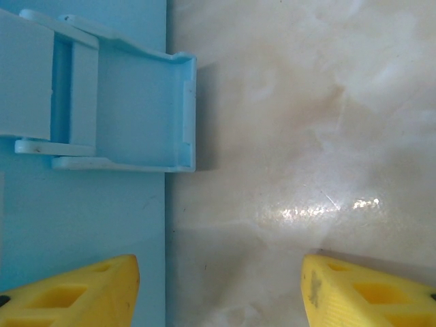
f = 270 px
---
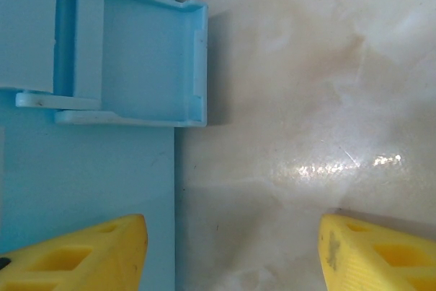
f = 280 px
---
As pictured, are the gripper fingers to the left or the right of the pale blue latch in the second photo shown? Right
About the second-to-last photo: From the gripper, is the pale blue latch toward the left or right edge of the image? Left
